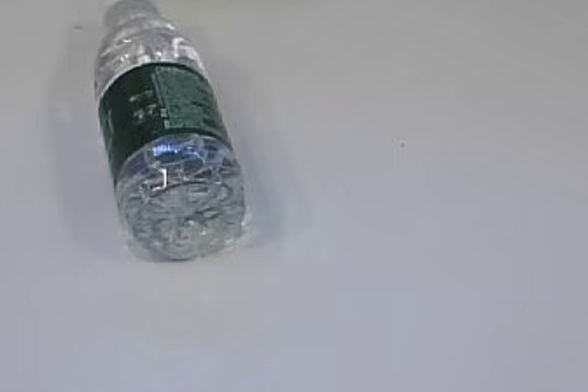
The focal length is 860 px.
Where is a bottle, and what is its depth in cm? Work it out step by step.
Pixel: (177, 172)
Edge pixels: (102, 132), (217, 109)
Size in the image = √((217 − 102)² + (132 − 109)²) = 117 px
Actual size ≈ 5.6 cm
Depth = focal length × actual size ÷ size in the image = 860 × 5.6 ÷ 117 = 41.2 cm
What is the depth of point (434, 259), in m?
0.414
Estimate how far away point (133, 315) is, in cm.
39.6
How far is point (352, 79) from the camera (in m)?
0.499
